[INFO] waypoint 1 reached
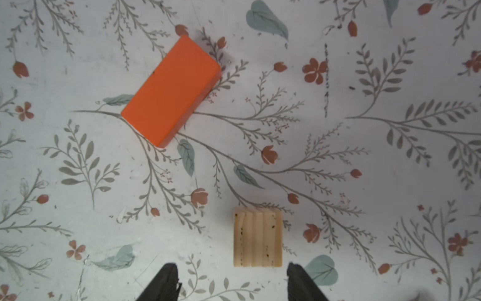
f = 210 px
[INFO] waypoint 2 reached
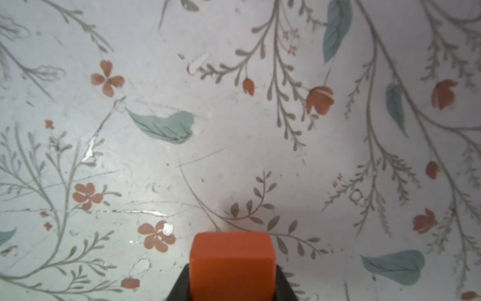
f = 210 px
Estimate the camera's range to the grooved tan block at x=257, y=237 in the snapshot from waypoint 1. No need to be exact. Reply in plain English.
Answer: The z-distance from the camera to the grooved tan block at x=257, y=237 in the snapshot from waypoint 1 is 12cm.
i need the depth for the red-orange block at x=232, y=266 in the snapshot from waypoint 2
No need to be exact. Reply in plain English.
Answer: The camera is separated from the red-orange block at x=232, y=266 in the snapshot from waypoint 2 by 7cm.
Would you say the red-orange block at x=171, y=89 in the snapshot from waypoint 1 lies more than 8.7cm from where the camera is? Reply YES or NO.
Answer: YES.
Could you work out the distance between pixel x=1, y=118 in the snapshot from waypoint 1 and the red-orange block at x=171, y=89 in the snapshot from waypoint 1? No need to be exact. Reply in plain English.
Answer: The red-orange block at x=171, y=89 in the snapshot from waypoint 1 lies at a distance from pixel x=1, y=118 in the snapshot from waypoint 1 of about 12cm.
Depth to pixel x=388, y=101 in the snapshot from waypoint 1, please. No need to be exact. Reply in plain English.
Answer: Relative to the camera, pixel x=388, y=101 in the snapshot from waypoint 1 sits at a depth of 14cm.
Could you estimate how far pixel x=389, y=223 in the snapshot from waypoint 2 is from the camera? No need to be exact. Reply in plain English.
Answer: Looking through the camera, pixel x=389, y=223 in the snapshot from waypoint 2 is about 10cm away.
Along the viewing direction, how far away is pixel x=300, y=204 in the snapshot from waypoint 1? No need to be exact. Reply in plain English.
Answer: The distance from the camera to pixel x=300, y=204 in the snapshot from waypoint 1 is 14cm.
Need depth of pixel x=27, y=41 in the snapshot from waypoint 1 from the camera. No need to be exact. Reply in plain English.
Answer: Measured from the camera, pixel x=27, y=41 in the snapshot from waypoint 1 is 14cm away.
